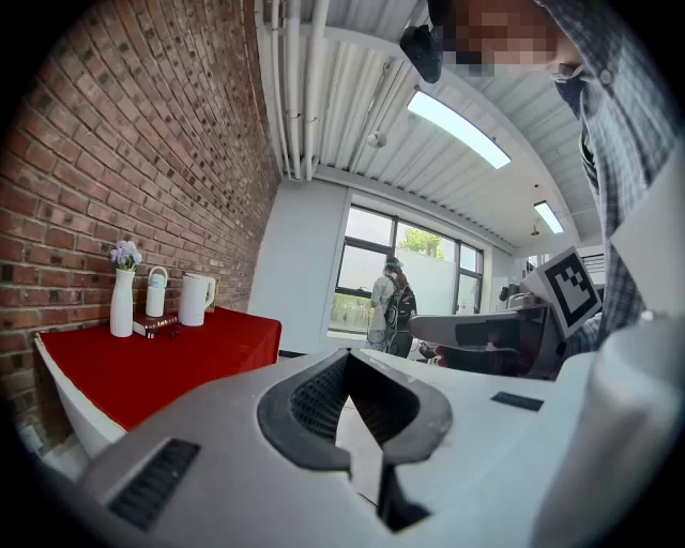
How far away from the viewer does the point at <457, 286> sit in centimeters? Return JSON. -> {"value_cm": 304}
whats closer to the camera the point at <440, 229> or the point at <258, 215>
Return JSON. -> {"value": "point at <258, 215>"}
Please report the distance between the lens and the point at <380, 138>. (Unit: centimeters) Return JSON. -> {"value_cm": 124}
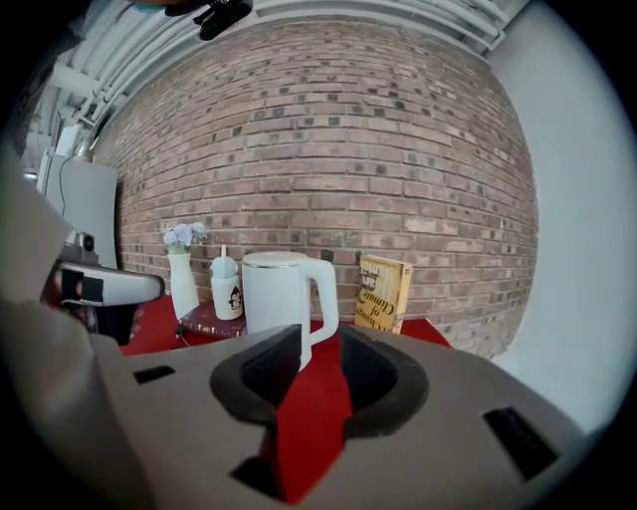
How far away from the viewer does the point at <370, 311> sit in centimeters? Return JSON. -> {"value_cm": 41}
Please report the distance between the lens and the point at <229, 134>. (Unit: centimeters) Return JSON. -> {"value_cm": 44}
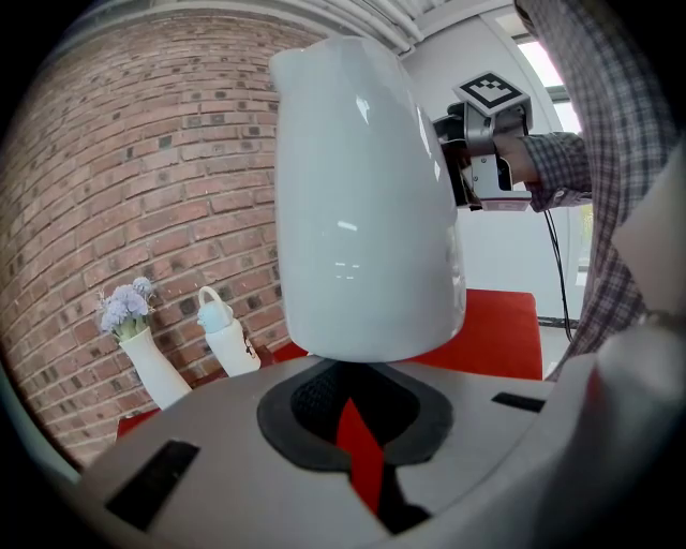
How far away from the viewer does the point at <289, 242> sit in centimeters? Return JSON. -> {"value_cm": 9}
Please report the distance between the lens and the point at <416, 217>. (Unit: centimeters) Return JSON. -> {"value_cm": 7}
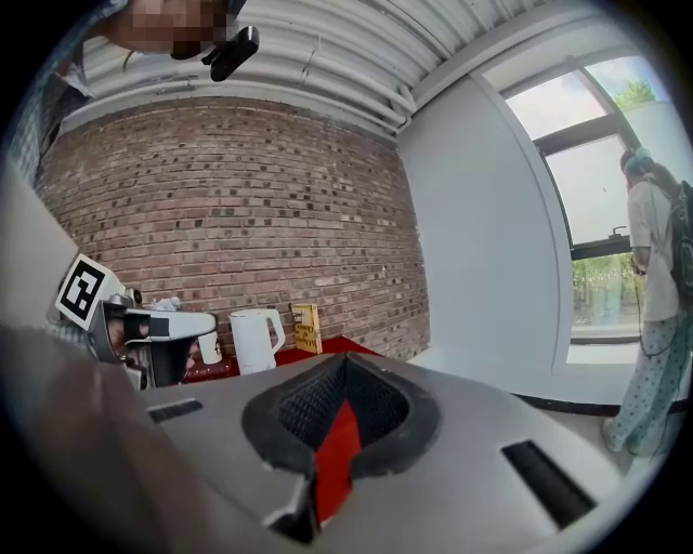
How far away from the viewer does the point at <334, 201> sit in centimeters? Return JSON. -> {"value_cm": 103}
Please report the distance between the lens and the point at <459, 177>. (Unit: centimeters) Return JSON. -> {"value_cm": 104}
